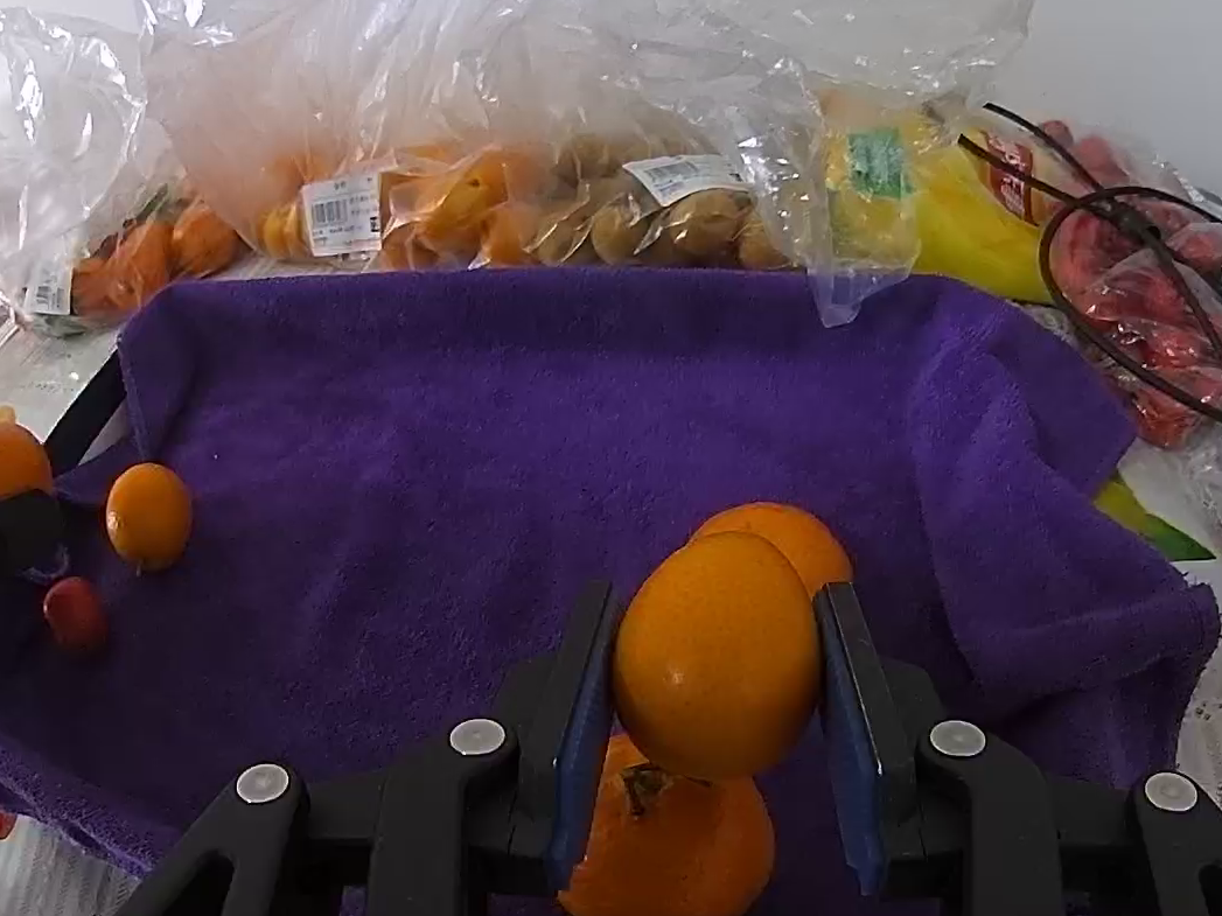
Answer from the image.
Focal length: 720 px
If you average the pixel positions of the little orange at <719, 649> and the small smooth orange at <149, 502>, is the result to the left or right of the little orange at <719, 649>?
left
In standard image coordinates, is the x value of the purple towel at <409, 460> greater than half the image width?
no
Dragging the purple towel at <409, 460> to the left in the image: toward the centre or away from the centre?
away from the centre
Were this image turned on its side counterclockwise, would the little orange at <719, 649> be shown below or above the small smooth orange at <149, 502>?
above
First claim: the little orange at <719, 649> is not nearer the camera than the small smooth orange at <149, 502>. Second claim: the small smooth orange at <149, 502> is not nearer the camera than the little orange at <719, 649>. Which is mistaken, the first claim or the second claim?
the first claim
